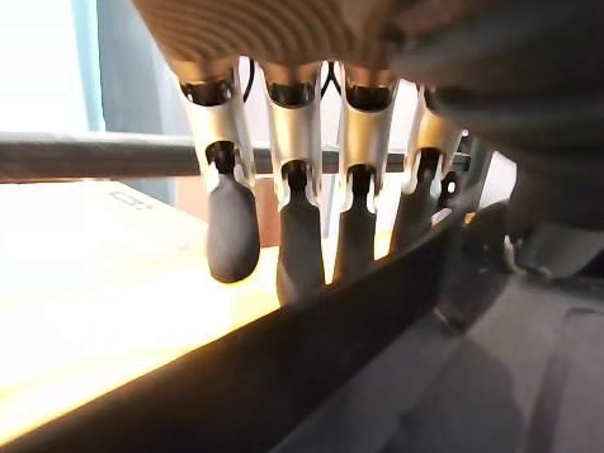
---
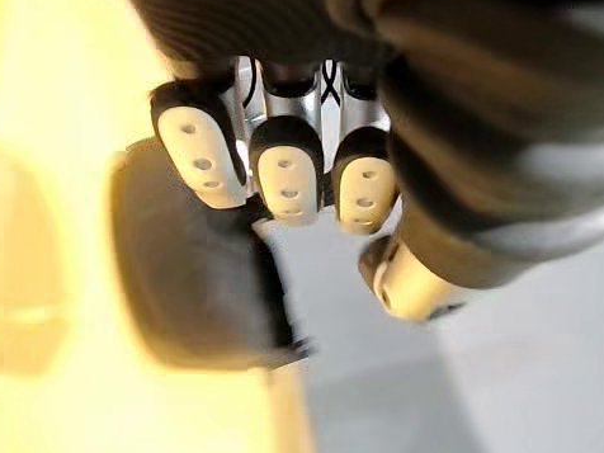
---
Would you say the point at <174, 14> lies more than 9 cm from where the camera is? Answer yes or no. no
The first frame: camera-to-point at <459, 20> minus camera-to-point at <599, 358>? Close to -7.7 cm.
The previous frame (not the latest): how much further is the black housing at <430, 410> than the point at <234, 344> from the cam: Depth difference is 3.5 cm.
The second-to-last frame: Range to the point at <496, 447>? I'd estimate 9.4 cm.
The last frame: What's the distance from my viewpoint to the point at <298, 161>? Around 10.9 cm.
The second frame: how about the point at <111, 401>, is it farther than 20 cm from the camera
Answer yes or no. no
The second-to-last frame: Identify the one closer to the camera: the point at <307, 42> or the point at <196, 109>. That would be the point at <307, 42>.
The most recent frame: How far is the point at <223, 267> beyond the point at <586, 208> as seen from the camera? The point at <223, 267> sits 19.0 cm further back.
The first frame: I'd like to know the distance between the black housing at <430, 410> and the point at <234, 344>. Close to 7.0 cm.
